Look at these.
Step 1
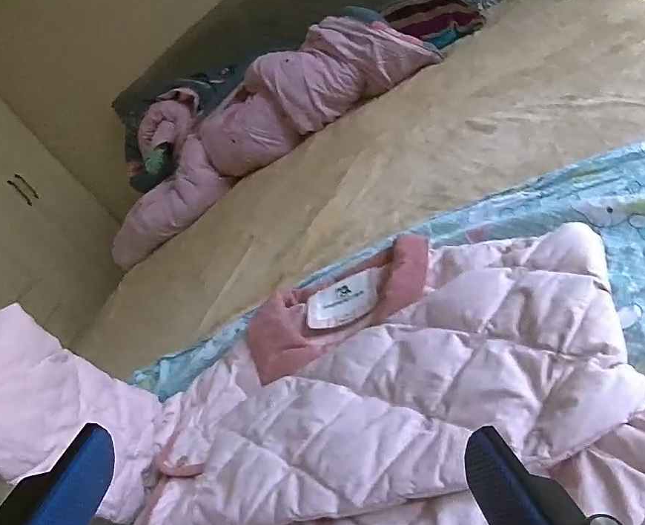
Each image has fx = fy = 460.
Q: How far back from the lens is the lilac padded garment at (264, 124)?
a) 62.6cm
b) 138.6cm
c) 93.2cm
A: b
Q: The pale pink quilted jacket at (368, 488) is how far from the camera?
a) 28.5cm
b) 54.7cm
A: a
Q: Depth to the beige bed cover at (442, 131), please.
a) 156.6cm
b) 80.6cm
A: b
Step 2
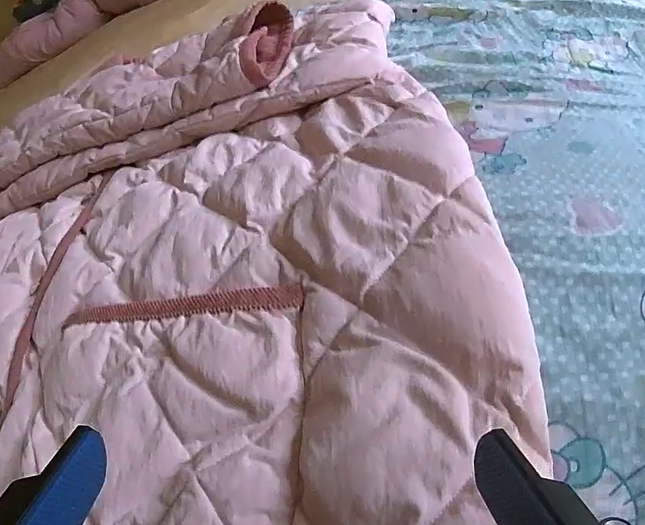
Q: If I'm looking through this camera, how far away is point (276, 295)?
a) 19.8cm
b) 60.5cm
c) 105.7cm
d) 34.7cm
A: a
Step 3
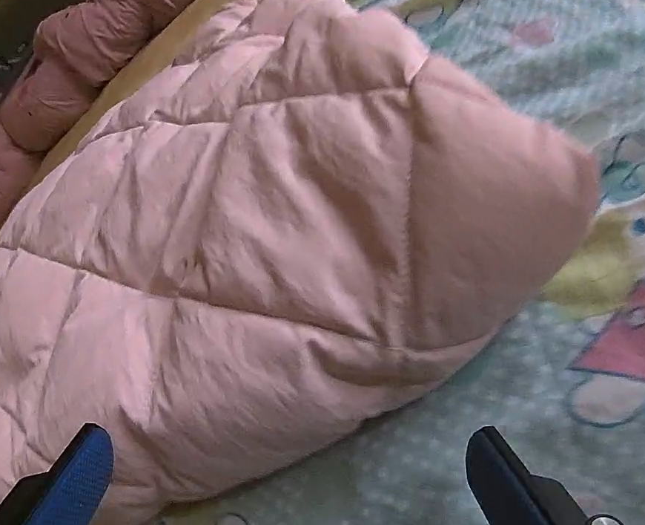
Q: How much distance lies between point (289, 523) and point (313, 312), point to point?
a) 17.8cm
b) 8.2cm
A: b
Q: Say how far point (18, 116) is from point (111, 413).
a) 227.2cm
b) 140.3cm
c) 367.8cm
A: b
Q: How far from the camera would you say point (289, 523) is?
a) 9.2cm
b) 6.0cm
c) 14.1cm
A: c
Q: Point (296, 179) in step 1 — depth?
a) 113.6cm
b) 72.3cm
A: a
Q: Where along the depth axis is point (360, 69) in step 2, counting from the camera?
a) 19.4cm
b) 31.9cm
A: b
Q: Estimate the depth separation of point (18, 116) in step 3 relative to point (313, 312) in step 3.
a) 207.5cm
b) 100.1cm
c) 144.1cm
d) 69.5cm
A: b
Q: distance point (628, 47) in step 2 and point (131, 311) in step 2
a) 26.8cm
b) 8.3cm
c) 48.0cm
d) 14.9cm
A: c
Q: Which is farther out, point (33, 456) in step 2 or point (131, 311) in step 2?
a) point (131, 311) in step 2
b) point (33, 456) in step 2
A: a
